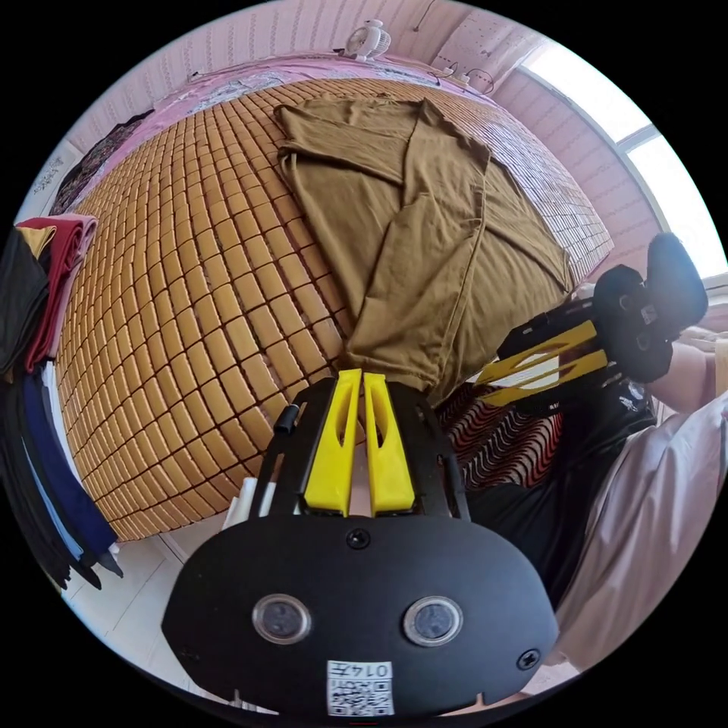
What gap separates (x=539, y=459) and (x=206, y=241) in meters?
0.560

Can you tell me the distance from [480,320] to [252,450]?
29.6cm

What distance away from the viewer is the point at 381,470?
0.228 feet

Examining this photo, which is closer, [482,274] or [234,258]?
[234,258]

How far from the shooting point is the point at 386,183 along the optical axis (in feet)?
0.731

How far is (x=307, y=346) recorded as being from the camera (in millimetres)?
200

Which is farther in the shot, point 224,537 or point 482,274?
point 482,274

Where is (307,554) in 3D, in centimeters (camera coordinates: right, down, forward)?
(-1.5, 4.7, 4.1)

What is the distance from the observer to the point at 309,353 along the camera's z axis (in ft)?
0.654

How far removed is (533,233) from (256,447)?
544mm

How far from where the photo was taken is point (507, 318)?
0.812ft

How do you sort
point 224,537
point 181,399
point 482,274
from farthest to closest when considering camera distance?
point 482,274 → point 181,399 → point 224,537

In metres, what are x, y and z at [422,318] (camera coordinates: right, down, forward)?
(0.061, -0.056, 0.221)

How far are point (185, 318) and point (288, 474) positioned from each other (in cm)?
21.8

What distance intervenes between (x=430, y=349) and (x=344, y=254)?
5.41 inches

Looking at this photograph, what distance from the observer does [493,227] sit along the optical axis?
9.90 inches

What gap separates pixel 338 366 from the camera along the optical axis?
0.670 feet

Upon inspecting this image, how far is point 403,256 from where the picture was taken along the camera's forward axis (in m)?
0.220

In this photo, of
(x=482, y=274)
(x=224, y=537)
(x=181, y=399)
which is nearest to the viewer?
(x=224, y=537)

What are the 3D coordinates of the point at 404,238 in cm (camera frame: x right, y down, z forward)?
(4.5, -15.6, 22.2)

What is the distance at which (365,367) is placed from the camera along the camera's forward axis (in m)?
0.208

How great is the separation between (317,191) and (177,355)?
251mm

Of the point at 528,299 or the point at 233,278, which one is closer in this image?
the point at 233,278
